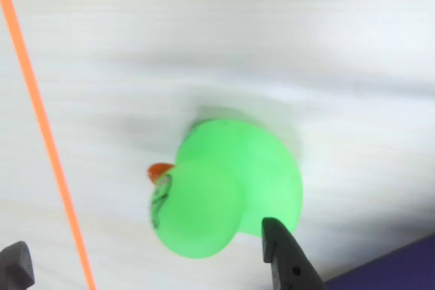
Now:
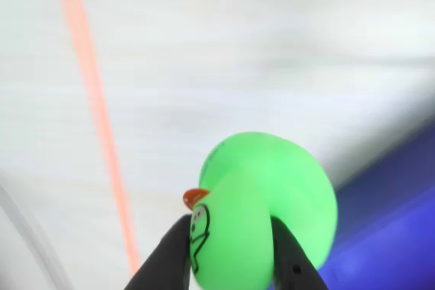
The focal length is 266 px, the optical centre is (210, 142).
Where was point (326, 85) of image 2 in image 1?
out of view
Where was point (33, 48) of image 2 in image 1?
out of view
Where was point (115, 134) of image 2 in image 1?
[75, 90]
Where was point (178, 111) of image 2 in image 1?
[177, 56]
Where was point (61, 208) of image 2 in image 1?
[2, 195]
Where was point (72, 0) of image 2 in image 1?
out of view
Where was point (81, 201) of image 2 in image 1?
[28, 188]
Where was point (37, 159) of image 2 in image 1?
out of view
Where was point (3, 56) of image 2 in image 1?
out of view
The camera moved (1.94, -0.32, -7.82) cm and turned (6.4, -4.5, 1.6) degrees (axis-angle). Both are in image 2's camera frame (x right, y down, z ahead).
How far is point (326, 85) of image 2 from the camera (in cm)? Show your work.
Same point in image 1: out of view, so can't triangulate
Depth by eye ≈ 18.1 cm
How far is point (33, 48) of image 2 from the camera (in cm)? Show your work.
Same point in image 1: out of view, so can't triangulate
Depth by eye ≈ 24.7 cm
